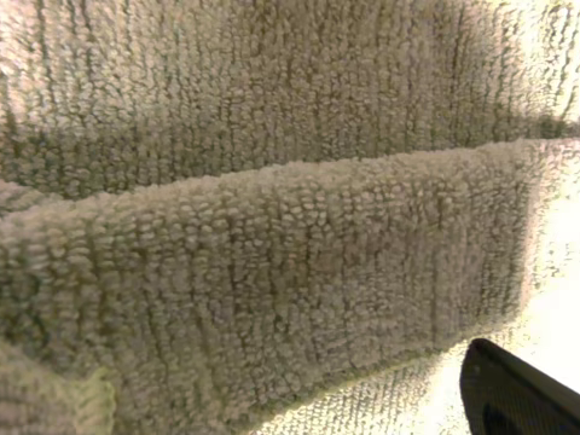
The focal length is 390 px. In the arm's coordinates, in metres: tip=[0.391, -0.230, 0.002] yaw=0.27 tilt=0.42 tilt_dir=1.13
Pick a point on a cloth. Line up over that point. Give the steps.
Cloth: pixel (268, 193)
Going straight down, the gripper lands at: (287, 357)
Error right in the picture: about -0.008 m
Error up in the picture: about 0.042 m
Picture right, in the arm's axes = (cos(yaw), sin(yaw)) = (cos(0.27), sin(0.27)) = (0.964, 0.267)
Picture up, in the arm's axes = (-sin(yaw), cos(yaw)) = (-0.267, 0.964)
Move = error right * picture right + error up * picture up = -0.008 * (0.964, 0.267) + 0.042 * (-0.267, 0.964) = (-0.019, 0.038) m
Target = tip + move = (0.391, -0.230) + (-0.019, 0.038) = (0.372, -0.192) m
Distance to move = sqrt((-0.019)^2 + 0.038^2) = 0.042 m
Lined up already (within 0.02 m)? 0.042 >= 0.02, so no
